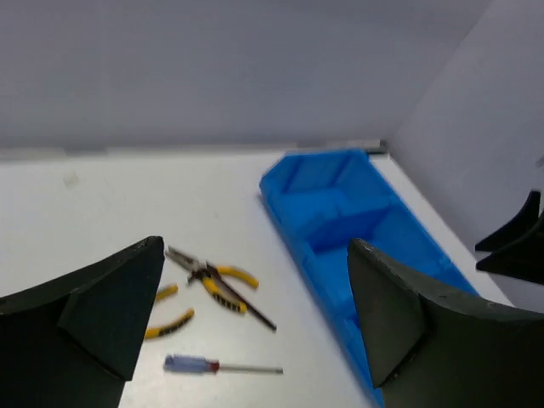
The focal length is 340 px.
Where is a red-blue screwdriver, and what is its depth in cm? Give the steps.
Position in the image: (176, 363)
Edges: (164, 362), (282, 370)
Span in the image = √((282 - 164)² + (370 - 362)²) = 118 px
Actual span ≈ 17.1 cm
Depth = focal length × actual span / span in the image = 340 × 17.1 / 118 = 49.3 cm
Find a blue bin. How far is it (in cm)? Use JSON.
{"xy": [325, 199], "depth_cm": 77.0}
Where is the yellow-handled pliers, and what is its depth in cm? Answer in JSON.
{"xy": [154, 331], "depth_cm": 46.5}
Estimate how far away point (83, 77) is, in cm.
55.5
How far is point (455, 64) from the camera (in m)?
0.858
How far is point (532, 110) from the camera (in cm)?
72.5
